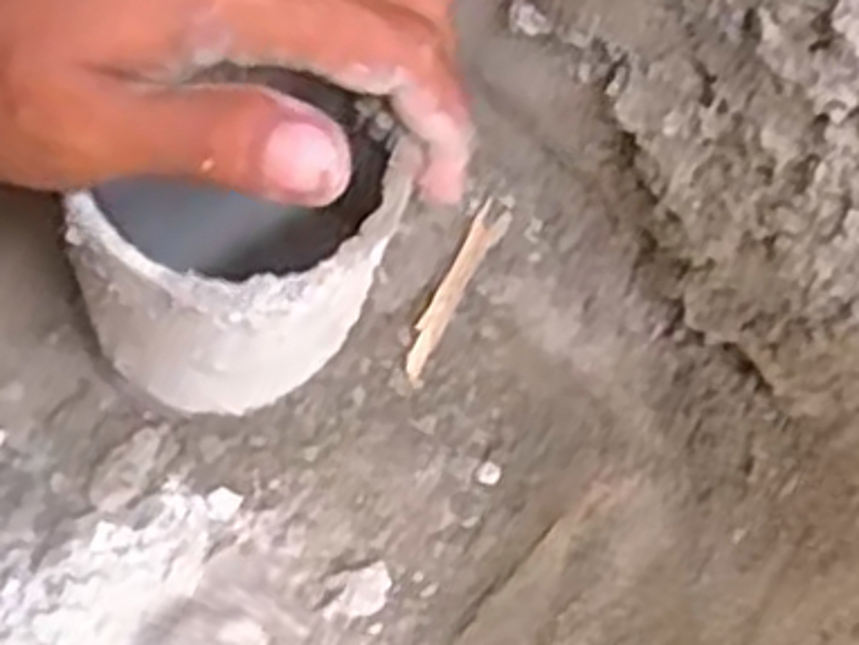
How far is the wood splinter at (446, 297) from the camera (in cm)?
50.4
